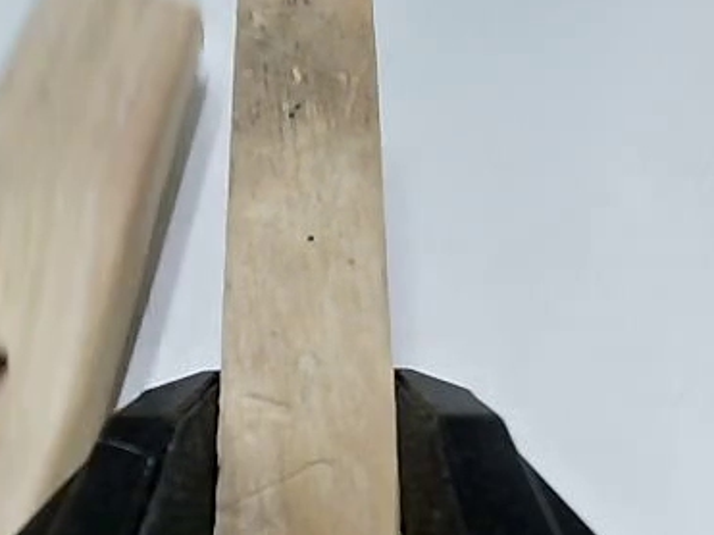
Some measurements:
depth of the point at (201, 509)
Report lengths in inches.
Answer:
Roughly 3.0 in.
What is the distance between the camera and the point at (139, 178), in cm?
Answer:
It's 11.3 cm away.
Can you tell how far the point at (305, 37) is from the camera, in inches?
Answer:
About 4.9 in.
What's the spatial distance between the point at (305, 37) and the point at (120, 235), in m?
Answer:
They're about 0.054 m apart.
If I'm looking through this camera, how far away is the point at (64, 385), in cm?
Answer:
Somewhere near 8.9 cm.
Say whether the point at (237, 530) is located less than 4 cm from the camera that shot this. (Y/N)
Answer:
N
